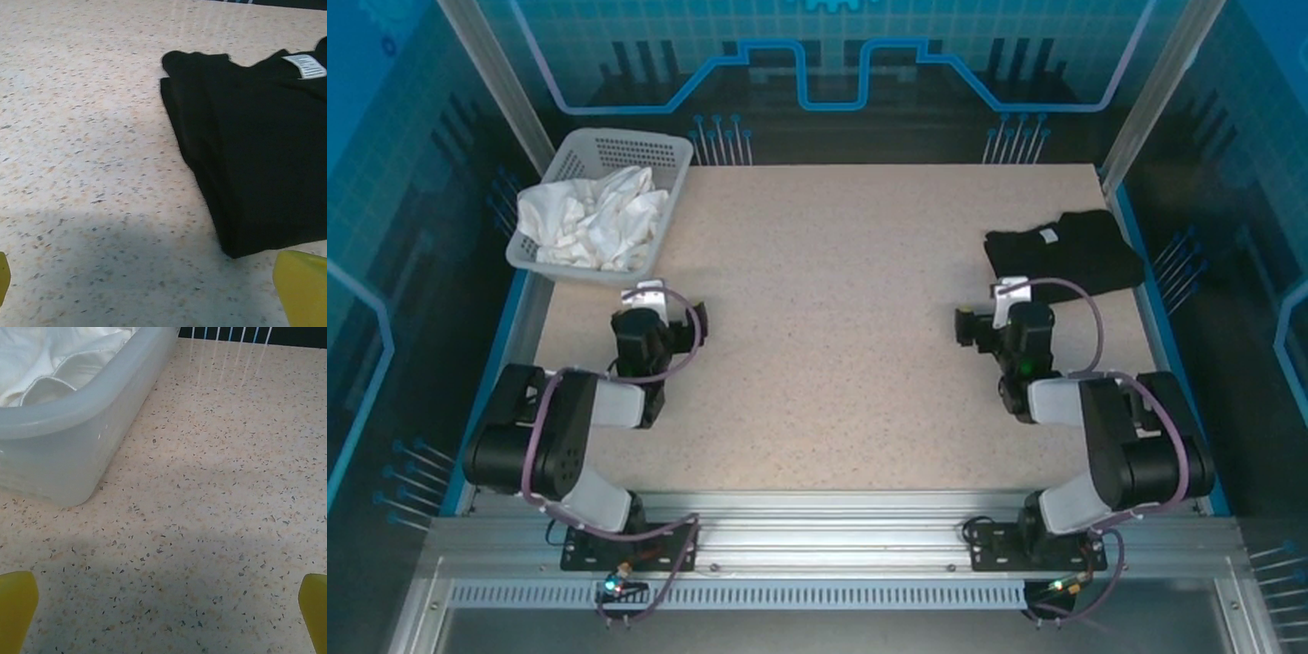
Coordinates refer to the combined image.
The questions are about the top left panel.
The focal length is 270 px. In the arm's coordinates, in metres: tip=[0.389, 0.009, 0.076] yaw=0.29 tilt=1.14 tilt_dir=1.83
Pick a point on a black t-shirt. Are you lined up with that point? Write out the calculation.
Black t-shirt: pixel (258, 150)
Where the gripper would land, going straight down: (130, 304)
Gap right in the picture ≈ 0.067 m
Gap up in the picture ≈ 0.068 m
Picture right, in the arm's axes = (cos(yaw), sin(yaw)) = (cos(0.29), sin(0.29)) = (0.958, 0.286)
Picture up, in the arm's axes = (-sin(yaw), cos(yaw)) = (-0.286, 0.958)
Move = gap right * picture right + gap up * picture up = 0.067 * (0.958, 0.286) + 0.068 * (-0.286, 0.958) = (0.045, 0.084) m
New position = tip + move = (0.389, 0.009) + (0.045, 0.084) = (0.434, 0.093) m
Distance to move = sqrt(0.045^2 + 0.084^2) = 0.095 m
Lined up (within 0.02 m)? 0.095 >= 0.02, so no
